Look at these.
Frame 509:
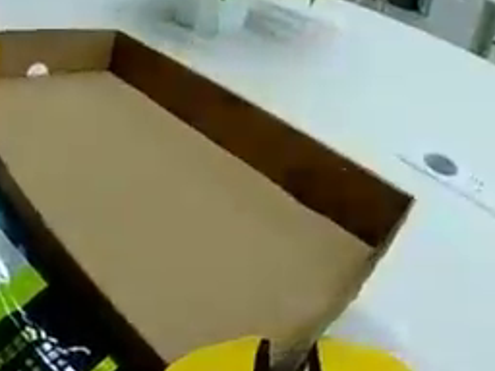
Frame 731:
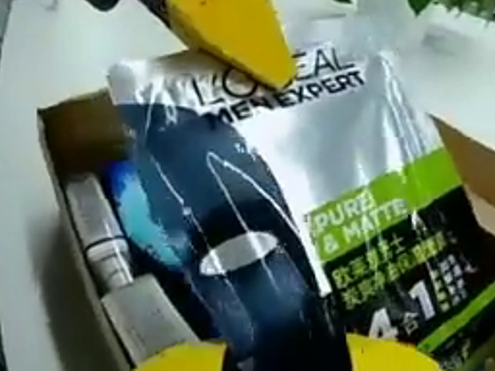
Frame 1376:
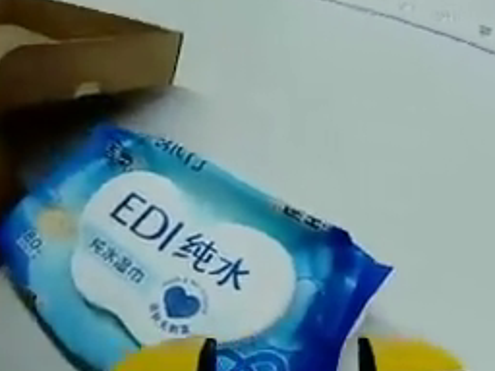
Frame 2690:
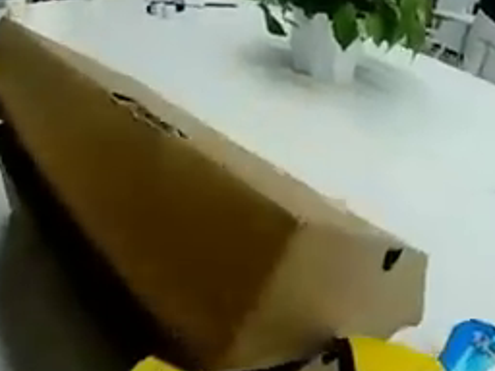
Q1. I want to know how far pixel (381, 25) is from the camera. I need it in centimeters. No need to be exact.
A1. 64 centimetres.

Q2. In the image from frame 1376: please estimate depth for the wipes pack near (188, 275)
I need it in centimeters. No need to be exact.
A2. 17 centimetres.

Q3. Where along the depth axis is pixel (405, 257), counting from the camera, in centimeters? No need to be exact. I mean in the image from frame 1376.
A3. 20 centimetres.

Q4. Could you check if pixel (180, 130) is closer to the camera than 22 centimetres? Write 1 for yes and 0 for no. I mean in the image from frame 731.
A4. 1

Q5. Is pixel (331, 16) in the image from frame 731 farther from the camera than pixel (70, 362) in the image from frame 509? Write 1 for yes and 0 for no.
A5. 1

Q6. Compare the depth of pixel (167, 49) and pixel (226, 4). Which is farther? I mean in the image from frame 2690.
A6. Pixel (226, 4).

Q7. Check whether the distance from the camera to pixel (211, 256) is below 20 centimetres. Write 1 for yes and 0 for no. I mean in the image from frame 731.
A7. 1

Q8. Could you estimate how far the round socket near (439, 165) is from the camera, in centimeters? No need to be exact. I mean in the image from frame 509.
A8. 41 centimetres.

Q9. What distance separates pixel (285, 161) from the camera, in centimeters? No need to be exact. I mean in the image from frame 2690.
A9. 46 centimetres.

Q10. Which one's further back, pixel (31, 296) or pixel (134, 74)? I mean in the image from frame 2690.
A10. Pixel (134, 74).

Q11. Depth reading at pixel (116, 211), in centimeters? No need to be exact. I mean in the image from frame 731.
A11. 27 centimetres.

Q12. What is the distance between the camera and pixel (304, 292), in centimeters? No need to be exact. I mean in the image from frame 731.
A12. 12 centimetres.

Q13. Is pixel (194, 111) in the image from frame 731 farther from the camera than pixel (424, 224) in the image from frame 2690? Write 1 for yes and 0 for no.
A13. 0

